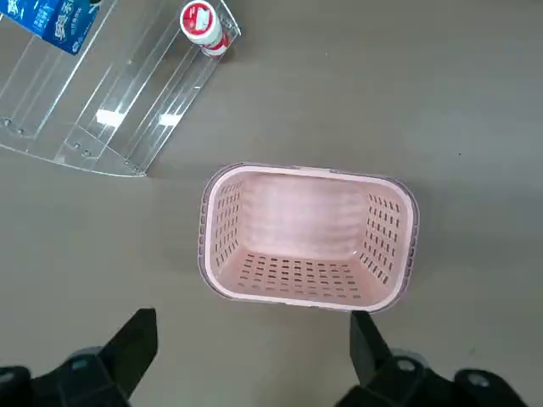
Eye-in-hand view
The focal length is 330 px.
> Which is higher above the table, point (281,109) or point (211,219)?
Point (211,219).
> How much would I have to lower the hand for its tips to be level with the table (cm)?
~47.5 centimetres.
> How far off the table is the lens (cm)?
~62.1 centimetres.
